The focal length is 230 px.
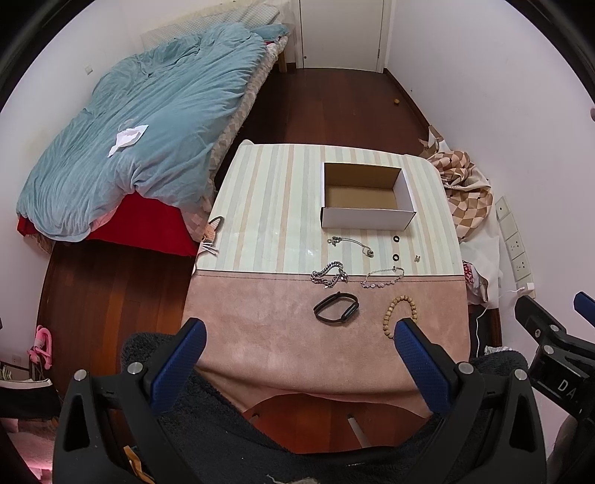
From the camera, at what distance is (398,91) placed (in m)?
1.62

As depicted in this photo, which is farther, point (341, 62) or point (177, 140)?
point (341, 62)

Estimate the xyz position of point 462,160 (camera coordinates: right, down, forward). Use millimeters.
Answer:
(724, -408, 759)

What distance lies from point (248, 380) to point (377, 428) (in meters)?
0.63

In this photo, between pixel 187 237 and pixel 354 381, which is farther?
pixel 187 237

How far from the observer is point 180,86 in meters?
0.61

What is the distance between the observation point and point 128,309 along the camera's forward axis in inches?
33.28

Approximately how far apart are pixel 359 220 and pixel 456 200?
69.2cm

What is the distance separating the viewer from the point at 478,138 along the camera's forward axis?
2.483ft

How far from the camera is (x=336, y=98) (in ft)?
4.98

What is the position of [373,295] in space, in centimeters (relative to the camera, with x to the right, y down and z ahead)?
(13.7, 7.8, 40.0)

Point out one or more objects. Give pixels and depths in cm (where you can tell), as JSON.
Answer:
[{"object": "thin chain", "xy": [369, 252]}, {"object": "chunky silver chain", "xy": [329, 274]}, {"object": "bed", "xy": [141, 142], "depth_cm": 41.0}, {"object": "fine bracelet", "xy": [383, 277]}, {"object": "black band", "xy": [337, 307]}, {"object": "small table", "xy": [260, 209], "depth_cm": 49.3}]

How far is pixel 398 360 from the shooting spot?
1.133 ft

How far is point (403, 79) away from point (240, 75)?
1654 millimetres

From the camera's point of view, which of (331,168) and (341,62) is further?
(341,62)

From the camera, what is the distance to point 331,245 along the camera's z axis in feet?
1.47

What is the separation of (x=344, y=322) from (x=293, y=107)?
1.63 m

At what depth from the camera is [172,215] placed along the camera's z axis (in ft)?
1.85
